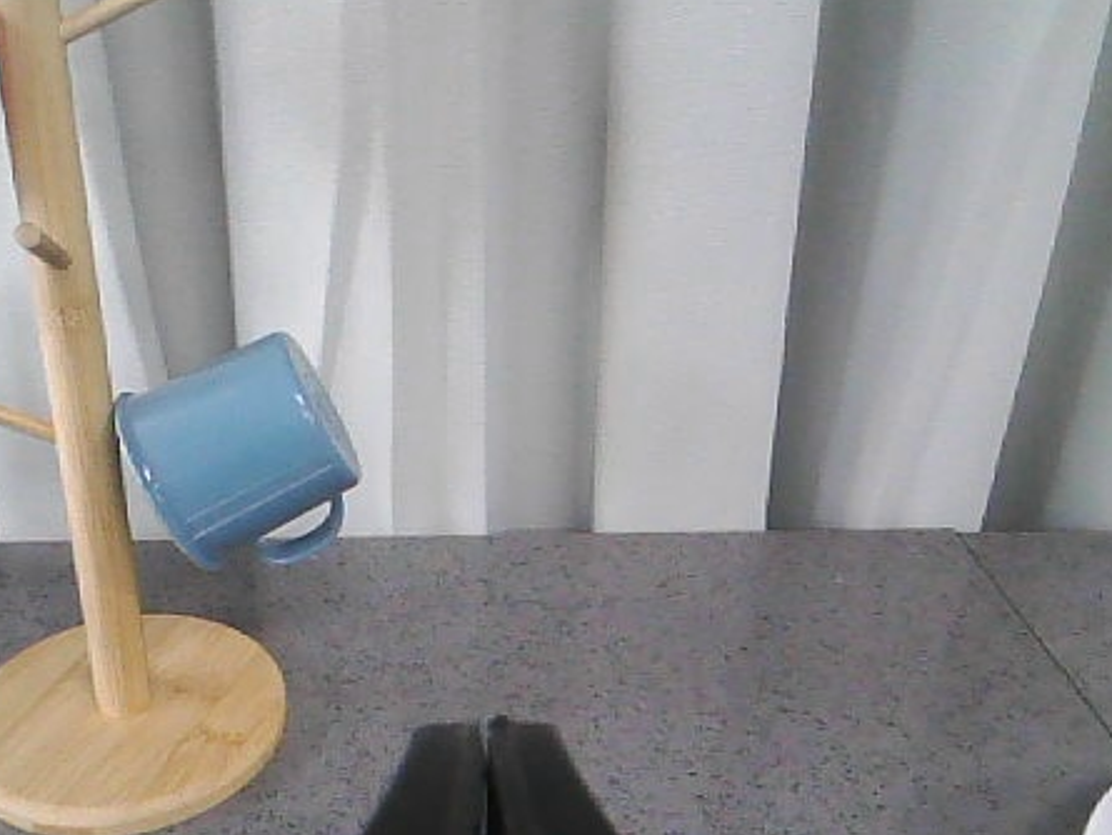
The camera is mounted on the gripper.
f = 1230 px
the cup seen at (241, 446)_width - 7 cm
